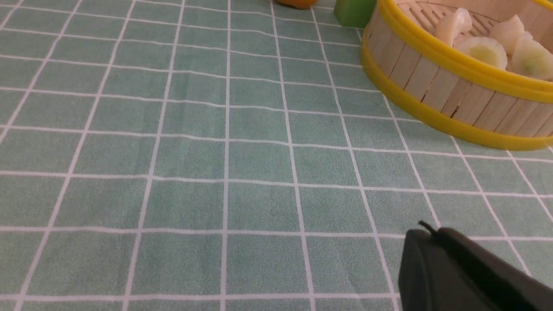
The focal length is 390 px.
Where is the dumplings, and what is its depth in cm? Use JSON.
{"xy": [484, 49], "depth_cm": 34.6}
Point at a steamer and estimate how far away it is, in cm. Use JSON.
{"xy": [432, 78], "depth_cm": 31.8}
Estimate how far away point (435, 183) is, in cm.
29.5
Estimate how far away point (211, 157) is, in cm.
27.1
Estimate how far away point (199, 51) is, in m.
0.356
